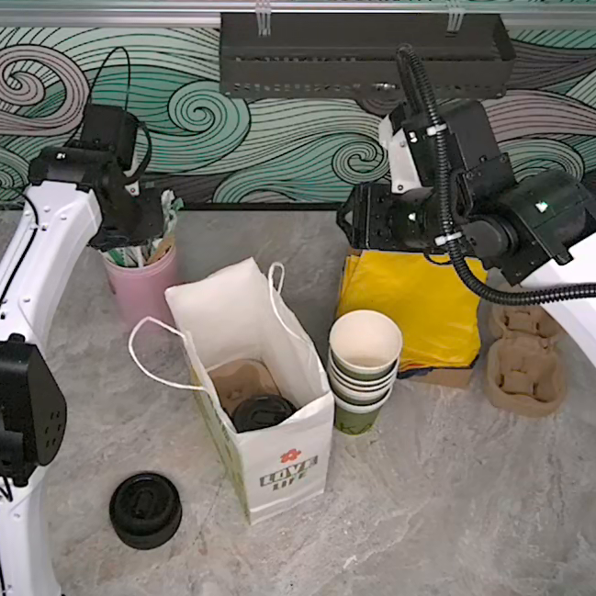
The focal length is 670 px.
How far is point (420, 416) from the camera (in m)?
0.969
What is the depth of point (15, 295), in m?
0.558
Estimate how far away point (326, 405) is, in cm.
69.4
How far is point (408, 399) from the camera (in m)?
0.984
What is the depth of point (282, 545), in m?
0.849
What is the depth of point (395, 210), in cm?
63.6
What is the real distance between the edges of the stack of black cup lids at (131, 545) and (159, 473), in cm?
9.1
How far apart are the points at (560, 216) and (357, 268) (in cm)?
60.0
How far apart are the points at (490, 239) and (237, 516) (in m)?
0.553
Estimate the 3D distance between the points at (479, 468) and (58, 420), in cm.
59.7
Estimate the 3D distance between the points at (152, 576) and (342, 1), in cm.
82.2
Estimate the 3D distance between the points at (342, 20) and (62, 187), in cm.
51.7
